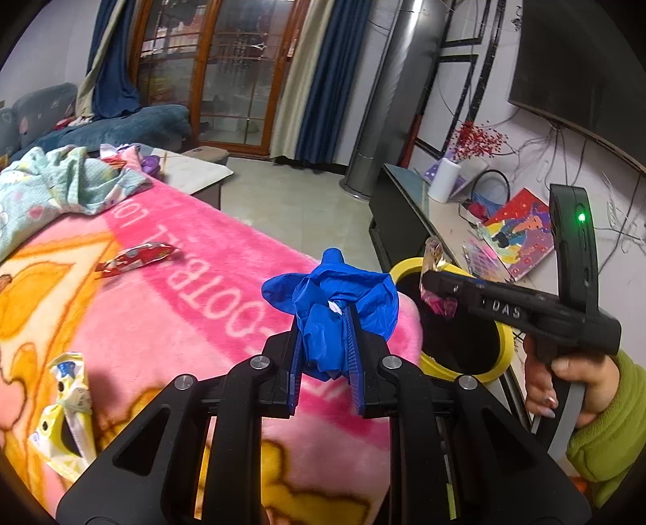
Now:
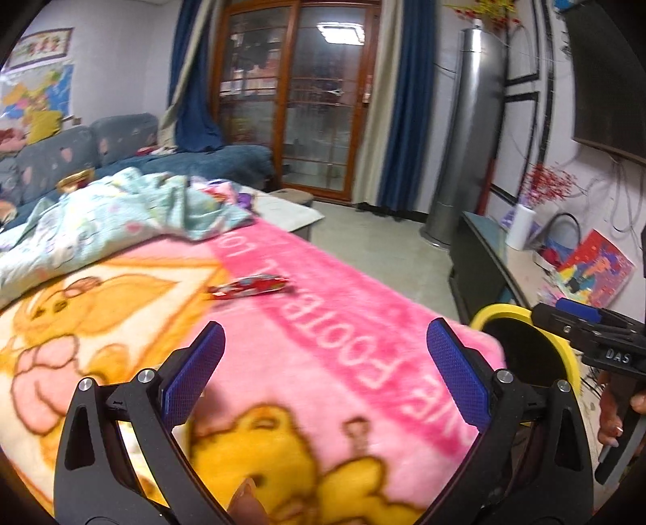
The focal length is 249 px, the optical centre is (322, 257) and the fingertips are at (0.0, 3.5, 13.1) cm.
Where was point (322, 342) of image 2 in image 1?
[208, 312]
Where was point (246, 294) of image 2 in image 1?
[134, 267]
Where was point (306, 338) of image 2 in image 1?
[192, 309]
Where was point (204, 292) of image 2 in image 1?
[95, 271]
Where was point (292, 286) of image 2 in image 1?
[179, 252]
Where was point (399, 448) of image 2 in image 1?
[298, 430]
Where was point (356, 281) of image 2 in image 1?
[249, 240]
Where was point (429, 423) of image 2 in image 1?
[331, 400]
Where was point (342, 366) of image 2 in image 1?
[230, 338]
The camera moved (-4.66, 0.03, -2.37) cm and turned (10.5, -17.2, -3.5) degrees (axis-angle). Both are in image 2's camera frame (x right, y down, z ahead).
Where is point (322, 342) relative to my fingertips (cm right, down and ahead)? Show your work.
In image 1: (208, 312)
Lens distortion: too large to triangulate
Estimated depth ≈ 25.1 cm
Right of the camera ≈ 0.0 cm
Down from the camera ≈ 9.0 cm
Offset = (right, down, depth) − fingertips = (0.0, 9.0, 25.1) − (0.0, 3.5, 13.1) = (0.0, 5.5, 12.0) cm
If I closed now, would that point be between the fingertips? no
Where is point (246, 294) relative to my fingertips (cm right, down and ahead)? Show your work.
In image 1: (134, 267)
Lens distortion: too large to triangulate
Estimated depth ≈ 29.4 cm
Right of the camera ≈ -9.3 cm
Down from the camera ≈ 4.6 cm
Offset = (right, down, depth) − fingertips = (-9.3, 4.6, 29.4) − (0.0, 3.5, 13.1) = (-9.3, 1.1, 16.3) cm
If I closed now, would that point be between the fingertips? no
